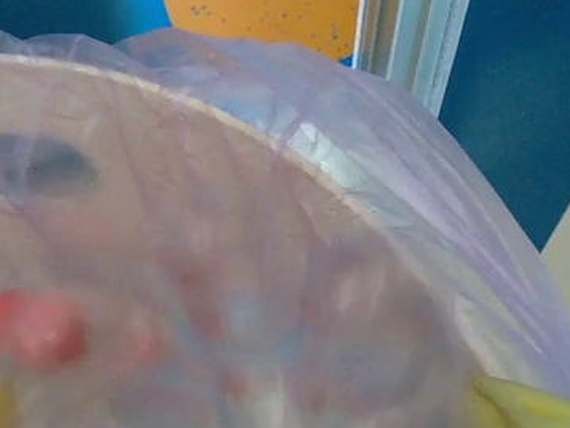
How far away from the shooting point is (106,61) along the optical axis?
154 millimetres

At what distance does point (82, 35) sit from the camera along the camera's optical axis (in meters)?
0.284

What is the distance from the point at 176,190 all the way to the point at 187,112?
27mm

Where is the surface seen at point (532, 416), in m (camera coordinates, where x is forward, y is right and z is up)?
(0.082, 0.031, -0.025)

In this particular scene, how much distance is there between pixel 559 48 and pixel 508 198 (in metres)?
0.091

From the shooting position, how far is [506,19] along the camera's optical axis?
0.959ft

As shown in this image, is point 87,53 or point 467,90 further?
point 467,90

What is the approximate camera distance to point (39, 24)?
27.2cm

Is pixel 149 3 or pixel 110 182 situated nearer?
pixel 110 182

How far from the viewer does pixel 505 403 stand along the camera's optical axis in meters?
0.085

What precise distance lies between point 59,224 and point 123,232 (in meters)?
0.023

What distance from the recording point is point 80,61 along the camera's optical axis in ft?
0.502

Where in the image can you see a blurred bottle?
(197, 395)

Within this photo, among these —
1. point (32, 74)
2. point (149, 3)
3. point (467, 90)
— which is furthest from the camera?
point (467, 90)

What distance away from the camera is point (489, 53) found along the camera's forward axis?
312 millimetres

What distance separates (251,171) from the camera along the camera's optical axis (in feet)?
0.481

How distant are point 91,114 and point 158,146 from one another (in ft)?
0.066

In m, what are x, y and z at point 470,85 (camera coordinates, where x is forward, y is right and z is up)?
(0.336, 0.096, 0.068)
